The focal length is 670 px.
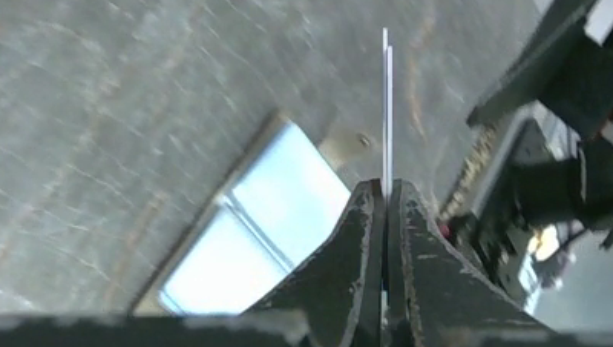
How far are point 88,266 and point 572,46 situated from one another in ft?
0.889

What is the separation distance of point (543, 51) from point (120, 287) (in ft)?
0.784

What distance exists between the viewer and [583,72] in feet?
1.154

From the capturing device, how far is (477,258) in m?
0.571

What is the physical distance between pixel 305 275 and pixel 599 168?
19.78 inches

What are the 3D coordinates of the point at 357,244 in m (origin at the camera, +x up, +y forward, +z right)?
(-0.010, 0.100, 0.008)

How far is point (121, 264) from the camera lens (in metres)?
0.342

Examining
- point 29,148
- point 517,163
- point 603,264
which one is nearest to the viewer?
point 29,148

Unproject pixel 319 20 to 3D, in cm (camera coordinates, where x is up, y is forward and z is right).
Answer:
(11.0, 47.5, 1.0)

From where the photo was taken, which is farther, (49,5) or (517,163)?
(517,163)

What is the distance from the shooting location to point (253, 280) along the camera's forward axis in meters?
0.381

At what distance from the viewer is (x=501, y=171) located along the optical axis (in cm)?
62.5

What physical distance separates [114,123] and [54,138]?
32 mm

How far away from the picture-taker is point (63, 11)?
33.8 cm

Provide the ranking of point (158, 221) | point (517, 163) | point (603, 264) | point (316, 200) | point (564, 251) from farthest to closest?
point (603, 264), point (564, 251), point (517, 163), point (316, 200), point (158, 221)

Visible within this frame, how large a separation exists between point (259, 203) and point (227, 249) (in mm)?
36

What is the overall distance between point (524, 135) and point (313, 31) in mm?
302

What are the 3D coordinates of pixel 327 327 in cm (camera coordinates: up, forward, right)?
(-1.6, 7.1, 0.2)

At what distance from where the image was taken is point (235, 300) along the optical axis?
371 mm

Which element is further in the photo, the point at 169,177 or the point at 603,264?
the point at 603,264

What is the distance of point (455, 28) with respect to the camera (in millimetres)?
619

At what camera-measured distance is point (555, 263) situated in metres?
0.662
